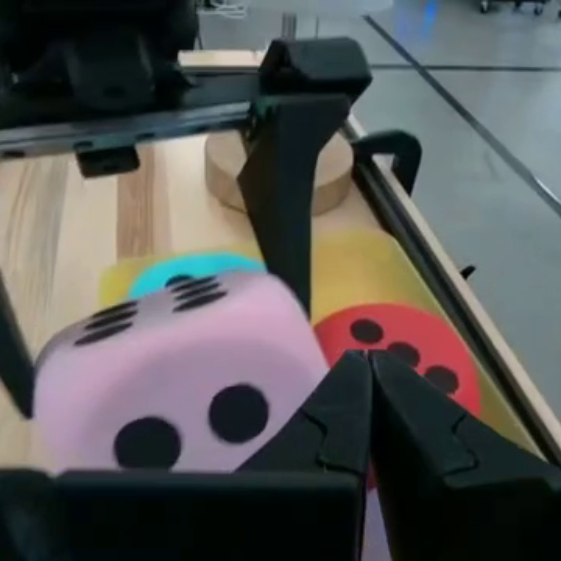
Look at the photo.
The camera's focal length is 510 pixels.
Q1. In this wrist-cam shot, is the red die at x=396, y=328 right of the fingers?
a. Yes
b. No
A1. a

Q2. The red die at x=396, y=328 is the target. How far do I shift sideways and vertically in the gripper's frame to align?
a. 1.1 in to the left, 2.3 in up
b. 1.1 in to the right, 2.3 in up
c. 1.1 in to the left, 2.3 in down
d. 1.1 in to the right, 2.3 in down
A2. d

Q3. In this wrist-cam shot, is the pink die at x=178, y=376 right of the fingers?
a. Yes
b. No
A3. b

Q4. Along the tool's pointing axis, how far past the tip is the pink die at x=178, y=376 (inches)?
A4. 0.8 in

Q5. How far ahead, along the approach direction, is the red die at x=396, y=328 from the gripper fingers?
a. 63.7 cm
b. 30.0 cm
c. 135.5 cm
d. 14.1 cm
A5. d

